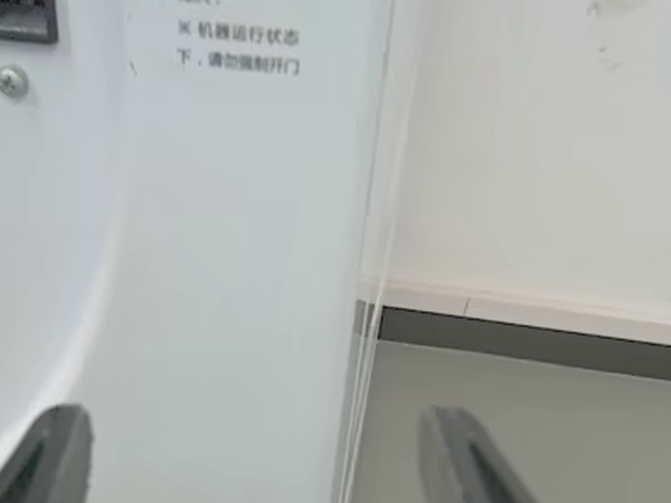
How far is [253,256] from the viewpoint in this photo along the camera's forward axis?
0.23 metres

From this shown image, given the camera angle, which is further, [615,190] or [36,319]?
[615,190]

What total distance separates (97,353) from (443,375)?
69.7cm

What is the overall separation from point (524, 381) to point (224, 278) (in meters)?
0.73

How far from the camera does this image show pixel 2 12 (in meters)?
0.23

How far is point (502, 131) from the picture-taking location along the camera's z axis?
837 mm

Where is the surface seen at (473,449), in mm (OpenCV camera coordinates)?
(16, 24, 101)

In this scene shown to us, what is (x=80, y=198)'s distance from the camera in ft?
0.82

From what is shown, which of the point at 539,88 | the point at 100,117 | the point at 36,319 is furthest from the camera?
the point at 539,88

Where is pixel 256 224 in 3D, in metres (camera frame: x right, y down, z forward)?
(-0.022, -0.007, 0.226)

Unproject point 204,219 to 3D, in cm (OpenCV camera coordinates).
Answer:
(-3.6, -0.9, 22.7)

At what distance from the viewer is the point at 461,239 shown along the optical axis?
2.946ft

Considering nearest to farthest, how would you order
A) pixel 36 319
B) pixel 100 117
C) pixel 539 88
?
pixel 100 117
pixel 36 319
pixel 539 88

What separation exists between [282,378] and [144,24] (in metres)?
0.11

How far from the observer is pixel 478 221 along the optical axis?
88.5 cm

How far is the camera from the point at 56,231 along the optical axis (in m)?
0.26

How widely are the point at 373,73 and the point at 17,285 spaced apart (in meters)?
0.14

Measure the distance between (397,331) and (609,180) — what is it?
268 mm

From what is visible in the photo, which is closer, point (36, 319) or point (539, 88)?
point (36, 319)

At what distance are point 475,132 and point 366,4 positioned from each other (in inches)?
25.99

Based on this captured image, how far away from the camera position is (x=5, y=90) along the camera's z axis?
23.7 centimetres

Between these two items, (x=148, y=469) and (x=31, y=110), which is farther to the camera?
(x=148, y=469)

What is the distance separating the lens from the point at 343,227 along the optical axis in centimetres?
22.4
